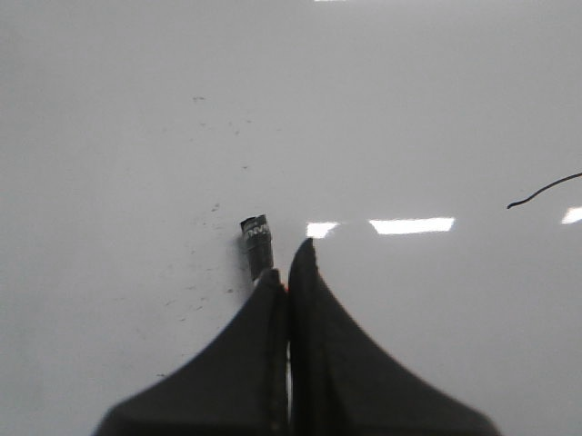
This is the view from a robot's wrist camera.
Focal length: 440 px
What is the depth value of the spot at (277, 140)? about 365 millimeters
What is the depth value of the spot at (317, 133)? about 367 millimeters
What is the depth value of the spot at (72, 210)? about 353 millimeters
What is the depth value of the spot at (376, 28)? about 377 millimeters
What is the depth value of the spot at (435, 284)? about 357 millimeters
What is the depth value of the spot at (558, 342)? about 349 millimeters
